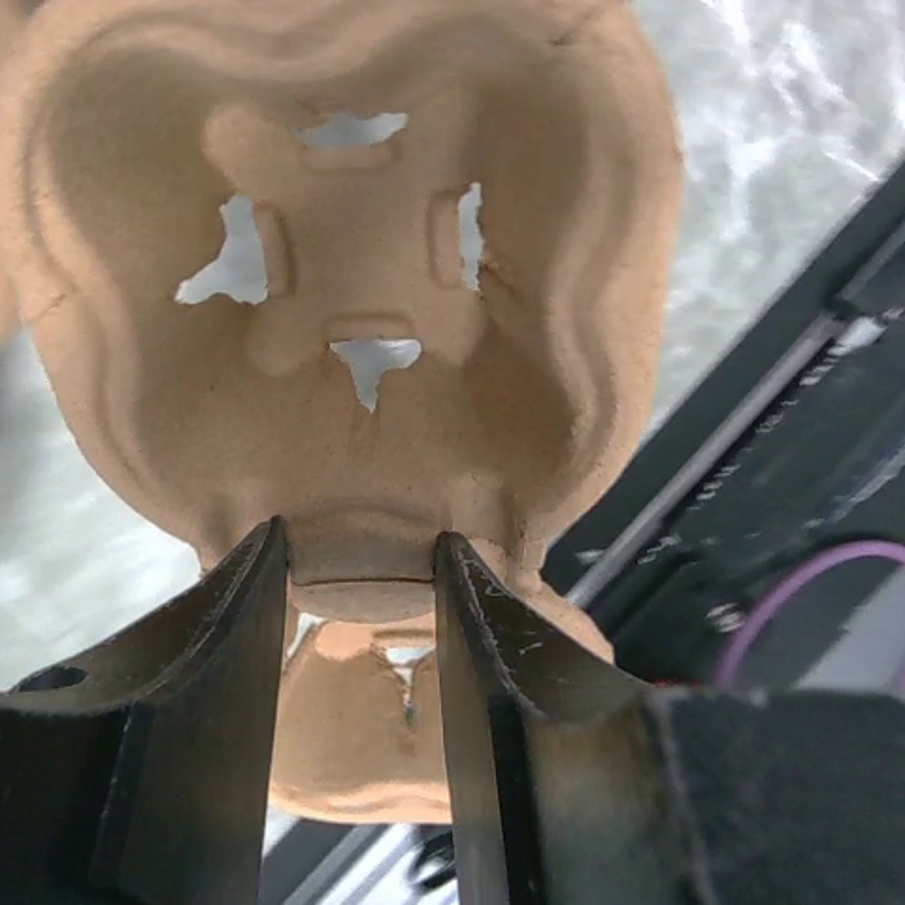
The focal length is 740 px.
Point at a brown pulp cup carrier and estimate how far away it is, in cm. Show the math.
Location: (148, 114)
Opposite edges: (63, 411), (647, 411)
Span in pixels = 647 - 63 = 584 px
Actual span: about 10.3 cm
Distance = focal length * actual span / span in pixels = 740 * 10.3 / 584 = 13.1 cm
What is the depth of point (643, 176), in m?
0.106
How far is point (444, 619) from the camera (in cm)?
12.7
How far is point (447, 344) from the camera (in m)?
0.166
